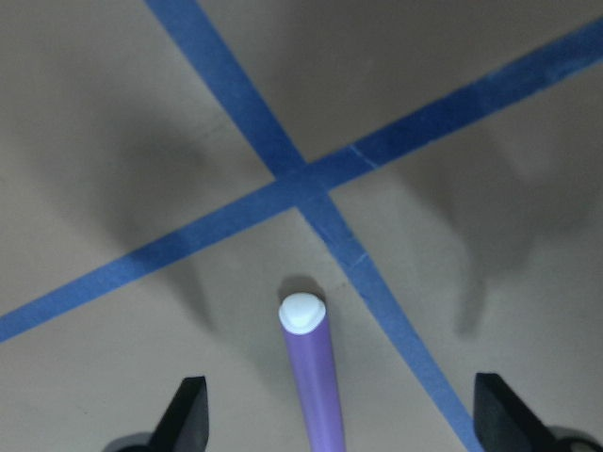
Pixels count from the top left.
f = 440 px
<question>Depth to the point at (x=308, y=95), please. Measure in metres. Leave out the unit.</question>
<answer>0.11</answer>
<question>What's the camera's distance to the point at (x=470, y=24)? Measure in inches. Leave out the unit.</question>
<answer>4</answer>
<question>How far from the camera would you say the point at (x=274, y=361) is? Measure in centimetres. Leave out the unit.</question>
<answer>17</answer>
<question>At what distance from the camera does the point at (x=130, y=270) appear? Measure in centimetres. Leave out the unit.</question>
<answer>14</answer>
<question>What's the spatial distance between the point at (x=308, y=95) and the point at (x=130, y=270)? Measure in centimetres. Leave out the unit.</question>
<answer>8</answer>
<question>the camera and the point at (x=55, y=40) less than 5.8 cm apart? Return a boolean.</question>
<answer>False</answer>
